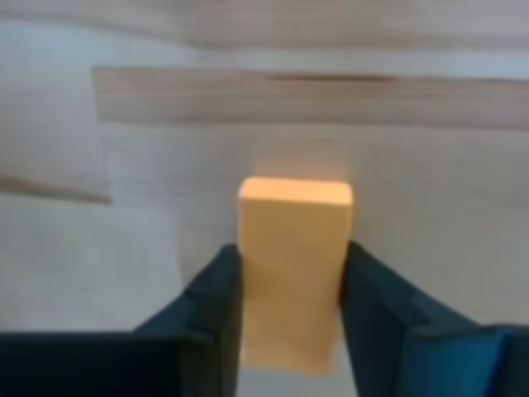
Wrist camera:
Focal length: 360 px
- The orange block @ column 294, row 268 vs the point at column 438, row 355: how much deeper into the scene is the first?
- 39 millimetres
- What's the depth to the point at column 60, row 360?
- 34 millimetres
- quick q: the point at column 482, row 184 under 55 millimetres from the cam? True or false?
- false
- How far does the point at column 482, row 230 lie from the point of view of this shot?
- 89 millimetres
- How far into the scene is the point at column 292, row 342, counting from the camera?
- 103 millimetres
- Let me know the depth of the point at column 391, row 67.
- 78 millimetres
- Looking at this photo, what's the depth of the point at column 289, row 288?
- 97 millimetres
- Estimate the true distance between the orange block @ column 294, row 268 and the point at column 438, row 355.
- 44 millimetres
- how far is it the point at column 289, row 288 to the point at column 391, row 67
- 60 millimetres
